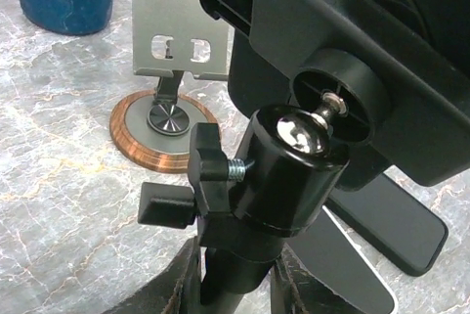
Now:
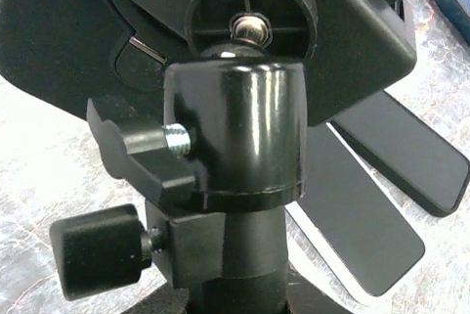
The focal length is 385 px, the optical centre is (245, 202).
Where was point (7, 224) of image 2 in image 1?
[7, 260]
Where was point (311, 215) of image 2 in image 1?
hidden
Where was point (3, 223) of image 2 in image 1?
[3, 259]
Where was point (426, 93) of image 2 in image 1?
hidden
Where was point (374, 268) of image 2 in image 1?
out of view
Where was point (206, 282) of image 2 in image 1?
on the gripper
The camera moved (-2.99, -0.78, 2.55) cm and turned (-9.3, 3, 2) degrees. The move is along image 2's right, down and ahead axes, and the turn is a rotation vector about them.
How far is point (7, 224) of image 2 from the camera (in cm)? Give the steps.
Match in image 1: (7, 260)
Lens distortion: small
Corrected for the turn = (7, 260) rotated by (9.3, -3, -2) degrees = (-17, 207)
Shift in x = -17 - 7 = -24 px
Pixels from centre = -17 - 245 = -262 px
Depth = (focal length * move right - pixels from centre * move ahead) / shift = (385 * (-2.99) - (-262) * 2.55) / (-24) = (-1151.15 - (-668.1)) / (-24) = -483.05 / (-24) = 20.1 cm
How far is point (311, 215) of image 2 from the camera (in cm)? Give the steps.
Match in image 1: hidden, so can't triangulate
Depth: about 25.3 cm
